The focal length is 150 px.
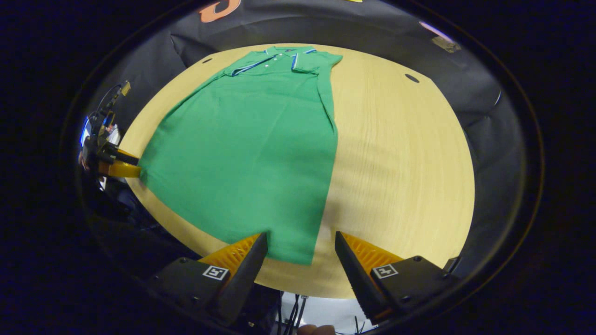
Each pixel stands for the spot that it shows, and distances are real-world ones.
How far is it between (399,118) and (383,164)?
119 mm

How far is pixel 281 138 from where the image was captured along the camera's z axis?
7.30 inches

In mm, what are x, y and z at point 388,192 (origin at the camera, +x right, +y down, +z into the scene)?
(107, 29, 154)

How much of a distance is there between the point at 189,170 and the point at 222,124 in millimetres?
95

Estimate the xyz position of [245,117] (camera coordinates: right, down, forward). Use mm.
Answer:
(-81, -92, 203)

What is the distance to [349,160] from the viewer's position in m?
0.172

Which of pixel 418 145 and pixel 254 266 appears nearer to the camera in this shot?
pixel 254 266

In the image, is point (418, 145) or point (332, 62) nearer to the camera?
point (418, 145)

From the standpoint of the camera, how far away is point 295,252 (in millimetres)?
135

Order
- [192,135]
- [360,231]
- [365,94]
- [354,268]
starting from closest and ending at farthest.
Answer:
[354,268]
[360,231]
[192,135]
[365,94]

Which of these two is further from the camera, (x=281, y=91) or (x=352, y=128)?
(x=281, y=91)

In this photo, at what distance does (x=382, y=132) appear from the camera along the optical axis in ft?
0.612

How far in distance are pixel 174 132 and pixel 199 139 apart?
93 mm

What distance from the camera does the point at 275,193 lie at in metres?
0.160

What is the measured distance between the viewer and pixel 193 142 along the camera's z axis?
7.63 inches

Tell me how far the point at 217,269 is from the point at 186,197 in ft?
0.489

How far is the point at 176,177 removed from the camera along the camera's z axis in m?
0.173

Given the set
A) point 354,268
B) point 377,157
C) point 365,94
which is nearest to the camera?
point 354,268

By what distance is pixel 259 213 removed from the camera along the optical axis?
5.99 inches

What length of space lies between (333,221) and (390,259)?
0.079 meters

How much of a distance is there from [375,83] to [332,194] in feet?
0.978

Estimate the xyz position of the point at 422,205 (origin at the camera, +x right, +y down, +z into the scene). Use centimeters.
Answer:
(16.4, 5.2, 14.2)

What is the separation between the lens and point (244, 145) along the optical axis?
18.5 cm
